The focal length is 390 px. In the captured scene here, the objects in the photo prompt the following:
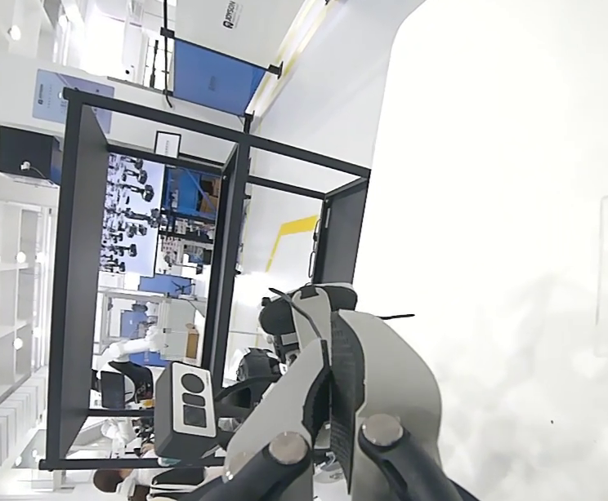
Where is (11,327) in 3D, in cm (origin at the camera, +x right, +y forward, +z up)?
(-355.6, 496.4, -95.8)

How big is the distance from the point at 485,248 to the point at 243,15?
4.012 meters

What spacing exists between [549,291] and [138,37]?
580.1cm

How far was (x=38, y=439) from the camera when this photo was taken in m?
4.896

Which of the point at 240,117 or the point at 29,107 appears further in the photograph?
the point at 240,117

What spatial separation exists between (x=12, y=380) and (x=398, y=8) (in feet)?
19.139

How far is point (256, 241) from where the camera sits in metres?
4.039

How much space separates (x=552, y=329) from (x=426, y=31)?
45.5cm

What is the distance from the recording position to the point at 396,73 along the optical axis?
2.034 ft

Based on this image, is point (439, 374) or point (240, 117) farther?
point (240, 117)

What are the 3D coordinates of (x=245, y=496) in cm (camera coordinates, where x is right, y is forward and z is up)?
(-1.1, 6.9, -4.6)

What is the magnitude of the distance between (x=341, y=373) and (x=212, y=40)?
4488 millimetres

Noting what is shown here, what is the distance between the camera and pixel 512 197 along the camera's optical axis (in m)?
0.345

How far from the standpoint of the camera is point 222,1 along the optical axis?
3647 mm

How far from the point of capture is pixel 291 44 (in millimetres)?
3990

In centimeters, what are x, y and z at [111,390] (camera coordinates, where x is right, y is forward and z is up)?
(-108.6, 222.3, -79.7)

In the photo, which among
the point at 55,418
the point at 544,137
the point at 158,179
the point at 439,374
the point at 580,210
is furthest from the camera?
the point at 158,179

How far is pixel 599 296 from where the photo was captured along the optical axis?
0.246 metres

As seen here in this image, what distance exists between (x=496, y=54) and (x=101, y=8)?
6040 mm

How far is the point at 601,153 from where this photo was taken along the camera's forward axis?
27.2 cm

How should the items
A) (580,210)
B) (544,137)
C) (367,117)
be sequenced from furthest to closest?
(367,117)
(544,137)
(580,210)

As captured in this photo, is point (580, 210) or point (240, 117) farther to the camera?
point (240, 117)

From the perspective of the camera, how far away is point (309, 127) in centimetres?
318.6
